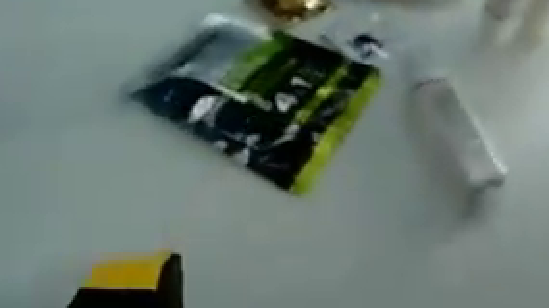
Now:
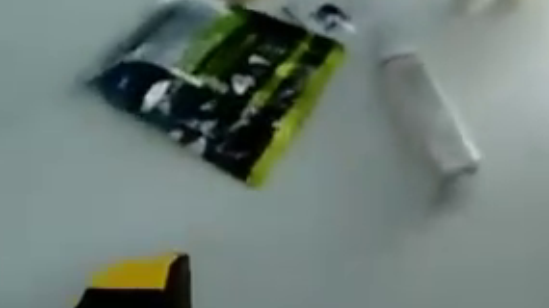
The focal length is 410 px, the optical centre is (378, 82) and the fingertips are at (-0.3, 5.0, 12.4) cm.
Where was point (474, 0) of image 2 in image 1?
[499, 33]
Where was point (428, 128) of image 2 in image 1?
[457, 144]
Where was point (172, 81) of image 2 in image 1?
[217, 97]
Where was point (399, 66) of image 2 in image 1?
[431, 89]
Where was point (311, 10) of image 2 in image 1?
[347, 39]
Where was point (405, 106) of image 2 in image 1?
[436, 124]
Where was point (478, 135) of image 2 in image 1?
[504, 152]
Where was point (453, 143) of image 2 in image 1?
[481, 157]
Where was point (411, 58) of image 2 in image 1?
[442, 82]
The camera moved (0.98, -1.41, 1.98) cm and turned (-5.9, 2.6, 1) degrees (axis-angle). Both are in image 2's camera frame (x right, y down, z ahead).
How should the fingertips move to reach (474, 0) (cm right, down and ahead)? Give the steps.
Match in image 1: (499, 33)
Lens distortion: small
With the camera's turn undone = (499, 33) rotated by (5.9, -2.6, -1) degrees = (480, -12)
Parallax in y = -12 - 0 = -12 px
Pixels from centre = -12 - 82 = -94 px
Depth = (focal length * move down - pixels from centre * move ahead) / parallax = (410 * (-1.41) - (-94) * 1.98) / (-12) = (-578.1 - (-186.12)) / (-12) = -391.98 / (-12) = 32.7 cm
Right of the camera ≈ 7.9 cm
Down from the camera ≈ -6.7 cm
Offset = (right, down, depth) - fingertips = (7.9, -6.7, 32.7) - (-0.3, 5.0, 12.4) = (8.2, -11.7, 20.3) cm
Between the fingers? no
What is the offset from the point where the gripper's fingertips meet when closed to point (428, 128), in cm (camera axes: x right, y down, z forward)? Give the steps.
Match in image 1: (457, 144)
Lens distortion: small
With the camera's turn undone = (457, 144) rotated by (5.9, -2.6, -1) degrees = (438, 100)
Parallax in y = 100 - 128 = -28 px
Pixels from centre = 100 - 82 = 18 px
Depth = (focal length * move down - pixels from centre * move ahead) / parallax = (410 * (-1.41) - 18 * 1.98) / (-28) = (-578.1 - 35.64) / (-28) = -613.74 / (-28) = 21.9 cm
Right of the camera = (x - centre x) * depth / focal length = (428 - 378) * 21.9 / 410 = 2.7 cm
Down from the camera = (y - centre y) * depth / focal length = (128 - 82) * 21.9 / 410 = 2.5 cm
Offset = (right, down, depth) - fingertips = (2.7, 2.5, 21.9) - (-0.3, 5.0, 12.4) = (3.0, -2.5, 9.5) cm
Between the fingers? no
